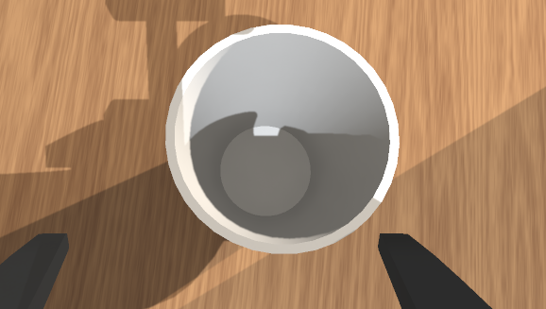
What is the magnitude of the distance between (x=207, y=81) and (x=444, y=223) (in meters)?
0.158

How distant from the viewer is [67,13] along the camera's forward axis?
0.276 metres

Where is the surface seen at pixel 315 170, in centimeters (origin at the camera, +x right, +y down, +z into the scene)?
(2.1, 0.8, 25.8)

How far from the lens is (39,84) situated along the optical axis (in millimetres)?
269

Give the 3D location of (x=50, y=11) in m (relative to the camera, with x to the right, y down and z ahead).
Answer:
(-0.127, -0.081, 0.276)

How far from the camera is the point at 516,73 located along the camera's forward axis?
28.8 cm

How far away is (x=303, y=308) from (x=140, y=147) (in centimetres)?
11.9

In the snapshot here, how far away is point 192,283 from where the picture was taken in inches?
10.24

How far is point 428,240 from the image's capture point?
272 millimetres

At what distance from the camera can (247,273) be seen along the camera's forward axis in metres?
0.263

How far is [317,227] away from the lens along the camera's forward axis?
18.3cm

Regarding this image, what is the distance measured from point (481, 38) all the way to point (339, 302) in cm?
16.5

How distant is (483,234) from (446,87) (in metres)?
0.080

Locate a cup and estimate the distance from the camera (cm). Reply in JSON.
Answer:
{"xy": [281, 139], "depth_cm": 27.0}

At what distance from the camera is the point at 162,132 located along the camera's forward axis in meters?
0.270
